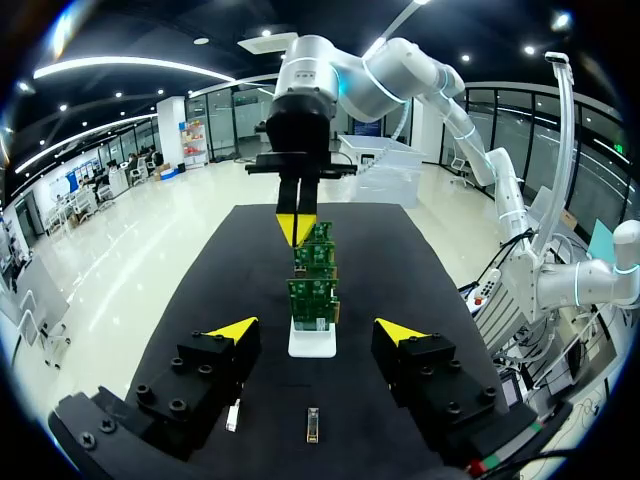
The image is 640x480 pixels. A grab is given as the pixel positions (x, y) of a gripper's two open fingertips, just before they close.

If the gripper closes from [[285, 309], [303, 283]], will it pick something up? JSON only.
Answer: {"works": true}

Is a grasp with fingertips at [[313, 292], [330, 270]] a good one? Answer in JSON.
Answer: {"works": false, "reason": "finger_hits_object"}

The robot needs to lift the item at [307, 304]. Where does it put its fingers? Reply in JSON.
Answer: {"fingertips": [[283, 294], [343, 297]]}

